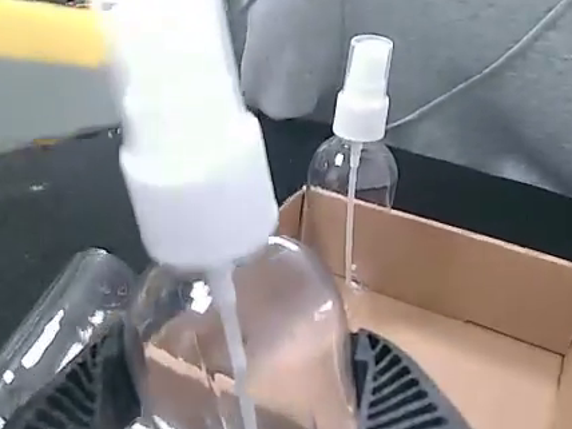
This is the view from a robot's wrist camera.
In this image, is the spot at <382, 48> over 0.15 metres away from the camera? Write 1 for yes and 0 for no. 1
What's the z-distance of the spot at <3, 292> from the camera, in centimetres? Roughly 32.7 centimetres.
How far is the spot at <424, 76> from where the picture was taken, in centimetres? The camera is 46.3 centimetres from the spot at <424, 76>.
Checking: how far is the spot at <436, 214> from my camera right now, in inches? Close to 16.8 inches.
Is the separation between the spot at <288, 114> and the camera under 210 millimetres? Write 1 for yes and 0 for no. 0
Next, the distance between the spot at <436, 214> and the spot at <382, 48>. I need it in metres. I'd say 0.188 metres.
